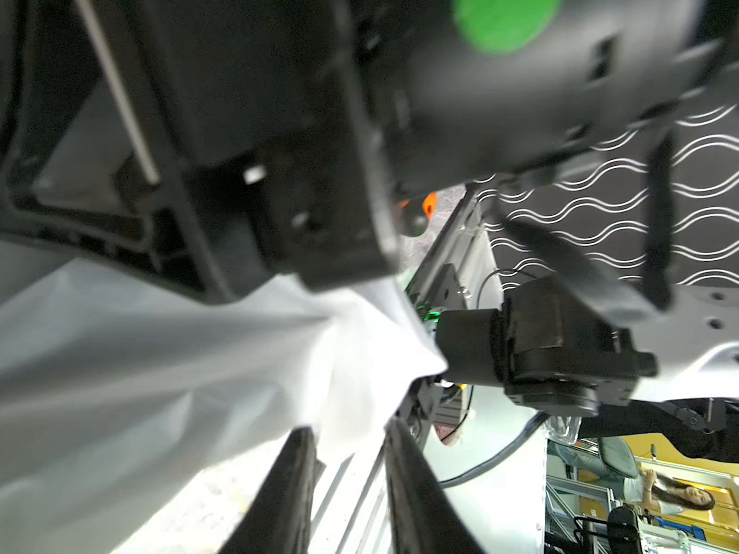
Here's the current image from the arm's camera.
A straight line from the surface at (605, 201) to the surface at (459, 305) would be 10.8 in long.
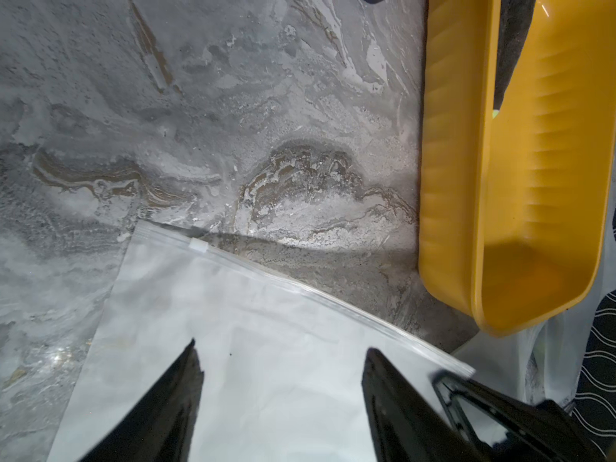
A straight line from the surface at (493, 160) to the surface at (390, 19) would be 8.2 in long.
